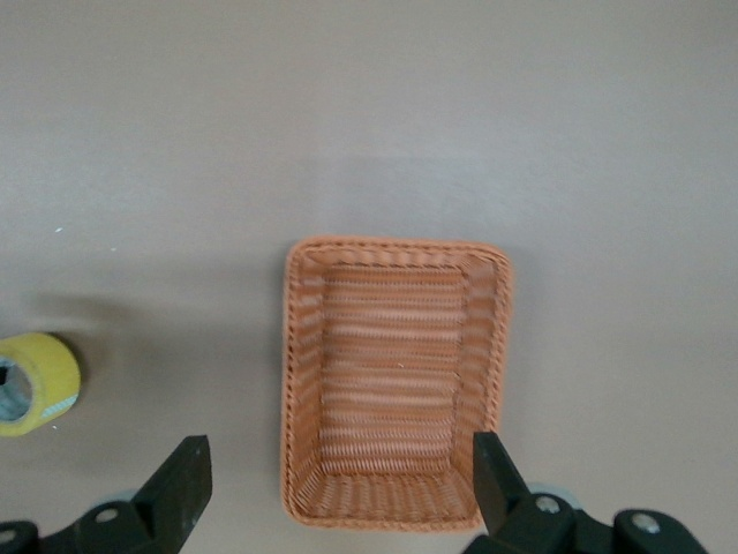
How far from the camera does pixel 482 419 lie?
510 millimetres

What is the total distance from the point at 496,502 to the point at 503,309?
1.234 feet

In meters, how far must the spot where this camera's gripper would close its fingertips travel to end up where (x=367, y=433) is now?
0.415

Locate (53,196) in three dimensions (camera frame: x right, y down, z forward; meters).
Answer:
(-0.376, -0.097, 0.522)

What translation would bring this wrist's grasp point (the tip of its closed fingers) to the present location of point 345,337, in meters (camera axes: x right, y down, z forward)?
(-0.021, 0.011, 0.375)

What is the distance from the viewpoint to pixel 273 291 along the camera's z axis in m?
0.532

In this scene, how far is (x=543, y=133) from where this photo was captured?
1.667 feet

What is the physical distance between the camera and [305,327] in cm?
50.1

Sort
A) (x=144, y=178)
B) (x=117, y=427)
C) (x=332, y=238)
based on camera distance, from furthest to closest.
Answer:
(x=117, y=427) → (x=144, y=178) → (x=332, y=238)

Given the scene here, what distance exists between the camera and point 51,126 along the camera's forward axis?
511 mm

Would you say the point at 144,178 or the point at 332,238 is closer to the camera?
the point at 332,238

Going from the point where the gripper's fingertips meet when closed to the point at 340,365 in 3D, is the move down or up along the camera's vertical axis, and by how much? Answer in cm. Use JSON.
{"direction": "down", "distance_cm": 4.5}

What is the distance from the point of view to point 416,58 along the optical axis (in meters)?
0.498

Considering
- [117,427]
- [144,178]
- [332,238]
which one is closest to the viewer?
[332,238]

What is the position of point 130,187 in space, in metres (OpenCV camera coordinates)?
(-0.282, -0.107, 0.519)

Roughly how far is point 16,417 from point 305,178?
424mm

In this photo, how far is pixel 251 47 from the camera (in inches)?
19.59

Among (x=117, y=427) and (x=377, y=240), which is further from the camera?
(x=117, y=427)

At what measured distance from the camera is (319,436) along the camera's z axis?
559mm

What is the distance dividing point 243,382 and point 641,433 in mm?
501

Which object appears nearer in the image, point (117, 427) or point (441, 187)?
point (441, 187)

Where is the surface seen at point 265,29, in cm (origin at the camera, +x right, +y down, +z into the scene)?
(-11.9, -27.9, 49.5)

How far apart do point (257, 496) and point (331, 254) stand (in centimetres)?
32.7

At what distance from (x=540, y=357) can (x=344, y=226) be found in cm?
28.6

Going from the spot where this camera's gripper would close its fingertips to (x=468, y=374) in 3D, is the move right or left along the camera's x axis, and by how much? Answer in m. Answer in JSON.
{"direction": "right", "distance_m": 0.126}

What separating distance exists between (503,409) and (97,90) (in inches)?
24.02

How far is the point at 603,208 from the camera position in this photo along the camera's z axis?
51.9cm
